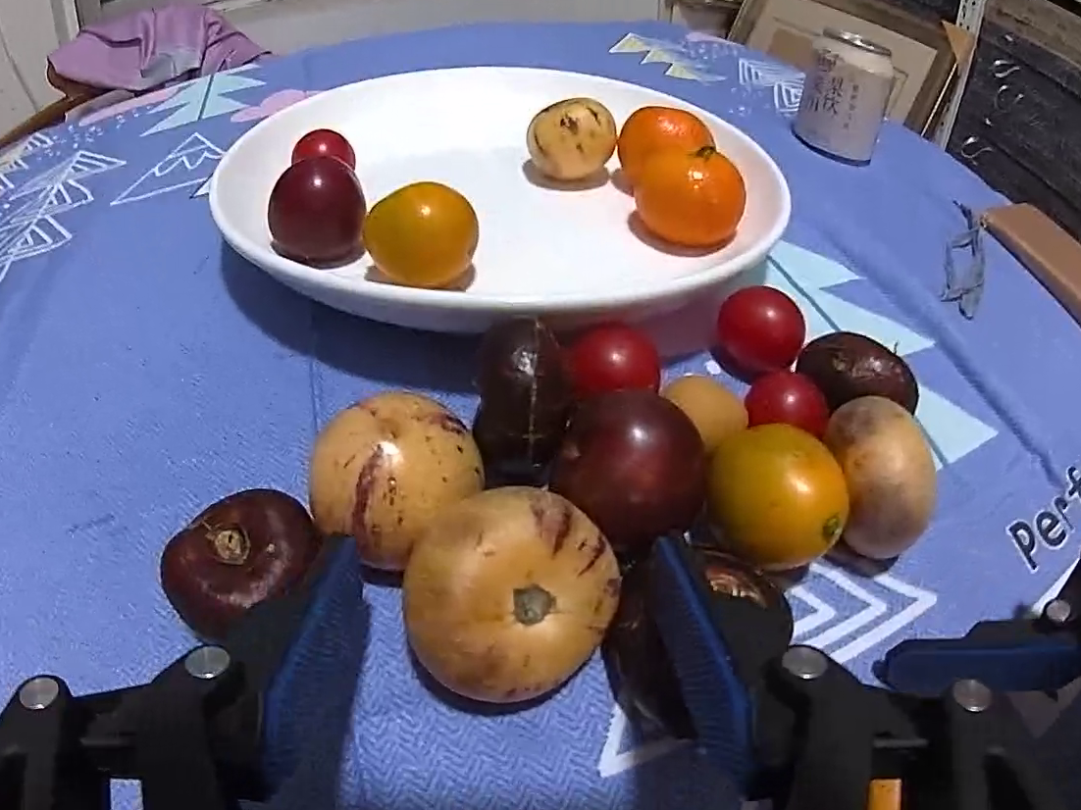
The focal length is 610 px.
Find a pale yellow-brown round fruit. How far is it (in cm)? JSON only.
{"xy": [395, 460], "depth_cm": 13.1}
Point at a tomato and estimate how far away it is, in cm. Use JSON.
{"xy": [760, 328], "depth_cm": 18.6}
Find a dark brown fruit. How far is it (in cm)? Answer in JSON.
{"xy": [243, 548], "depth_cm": 12.9}
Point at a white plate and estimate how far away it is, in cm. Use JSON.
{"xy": [564, 256], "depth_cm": 23.4}
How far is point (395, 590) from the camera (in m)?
0.14
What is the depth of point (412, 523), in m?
0.13
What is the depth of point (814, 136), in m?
0.36
